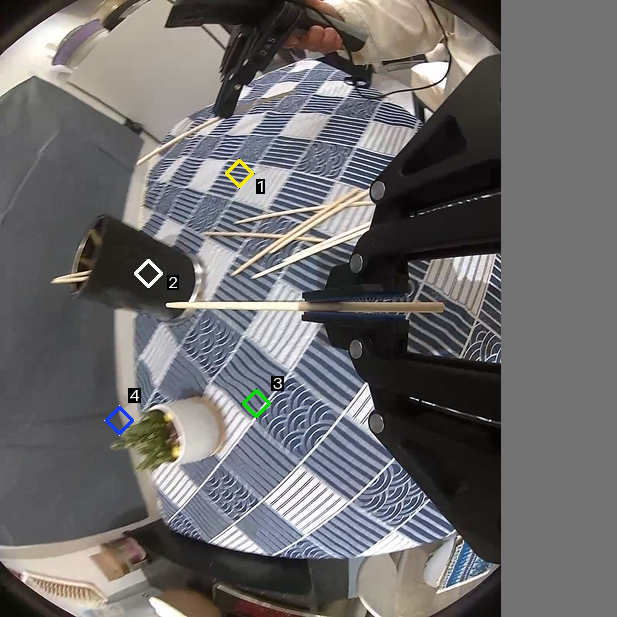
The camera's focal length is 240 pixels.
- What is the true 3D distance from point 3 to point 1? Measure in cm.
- approx. 35.3 cm
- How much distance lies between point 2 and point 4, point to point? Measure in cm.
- approx. 30.6 cm
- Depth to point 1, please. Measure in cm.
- approx. 35.6 cm
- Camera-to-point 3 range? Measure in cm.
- approx. 25.4 cm
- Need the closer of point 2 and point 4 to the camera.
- point 2
